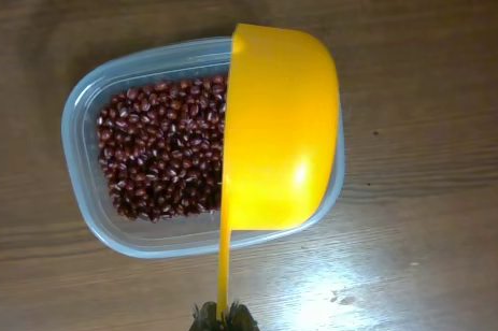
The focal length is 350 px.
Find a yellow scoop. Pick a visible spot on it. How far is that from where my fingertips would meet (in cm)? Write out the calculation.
Where the fingertips would meet: pixel (228, 320), depth: about 9.5 cm
Yellow scoop: pixel (283, 98), depth: about 8.9 cm
Ahead = object depth - fingertip depth = 8.9 - 9.5 = -0.6 cm
Right of the fingertips: about 1.4 cm
Down from the fingertips: about -5.9 cm
Distance = sqrt(ahead^2 + right^2 + down^2) = sqrt((-0.6)^2 + 1.4^2 + (-5.9)^2) = 6.1 cm
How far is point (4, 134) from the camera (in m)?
0.256
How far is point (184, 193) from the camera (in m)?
0.244
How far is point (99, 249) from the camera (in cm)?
28.4
